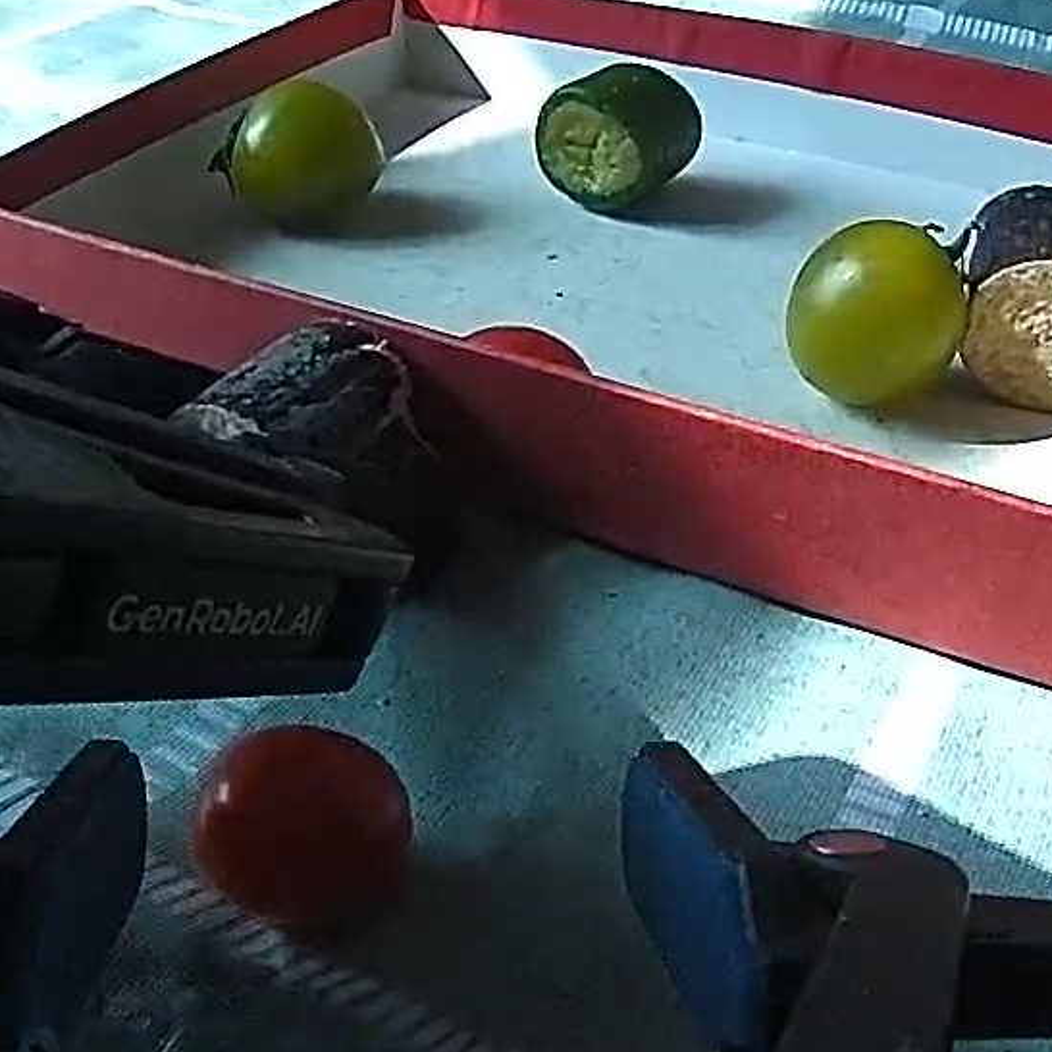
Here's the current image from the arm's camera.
From the middle of the image, which direction, right or left, should a sideways sweep go so that it meets the dark cut cylinder at pixel (1047, 315) on its way to the border?
Right.

If you rotated the image a full 360 degrees, which side of the small red tomato at pixel (297, 827) would the dark cut cylinder at pixel (1047, 315) be on, left or right?
Right.

Turn this picture through a half turn: is the shallow red-rimmed white tray at pixel (981, 530) then on the right or left of it?
Left.

Suppose I mirror this picture across its vertical axis. Would the shallow red-rimmed white tray at pixel (981, 530) then appear on the right or left?
Left.

